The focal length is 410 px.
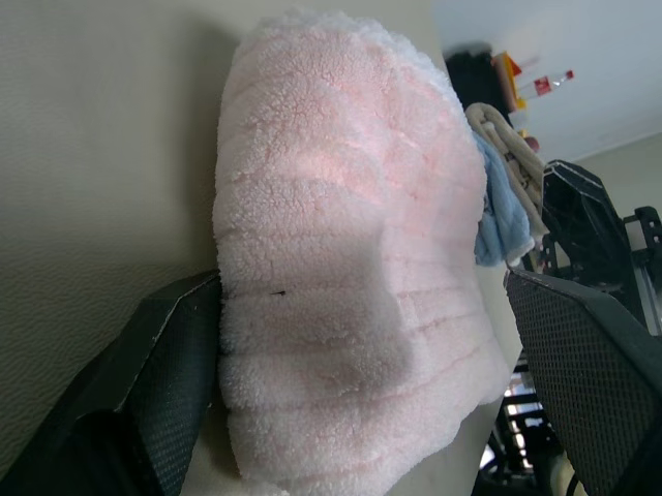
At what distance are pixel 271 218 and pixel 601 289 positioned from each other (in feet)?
0.65

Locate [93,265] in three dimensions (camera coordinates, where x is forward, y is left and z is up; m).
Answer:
(0.078, 0.046, -0.003)

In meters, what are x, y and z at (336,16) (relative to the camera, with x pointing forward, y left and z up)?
(0.101, -0.001, 0.059)

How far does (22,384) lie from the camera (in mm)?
65

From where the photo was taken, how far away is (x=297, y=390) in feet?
0.26

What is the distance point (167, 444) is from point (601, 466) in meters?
0.07

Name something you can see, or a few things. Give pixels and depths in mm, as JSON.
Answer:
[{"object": "towel", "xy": [352, 259], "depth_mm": 87}]

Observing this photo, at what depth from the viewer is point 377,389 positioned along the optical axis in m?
0.08

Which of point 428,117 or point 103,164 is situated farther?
point 428,117

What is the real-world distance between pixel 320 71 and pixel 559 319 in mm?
72

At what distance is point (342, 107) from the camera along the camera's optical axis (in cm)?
9.5

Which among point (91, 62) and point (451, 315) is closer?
point (91, 62)

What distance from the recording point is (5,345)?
0.211 ft

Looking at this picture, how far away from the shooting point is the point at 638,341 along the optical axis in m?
0.06

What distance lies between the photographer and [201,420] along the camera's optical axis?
7.7 cm

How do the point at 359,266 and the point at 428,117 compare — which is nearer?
the point at 359,266

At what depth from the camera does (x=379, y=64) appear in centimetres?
10.3

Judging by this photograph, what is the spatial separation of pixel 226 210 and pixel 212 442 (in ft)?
0.17
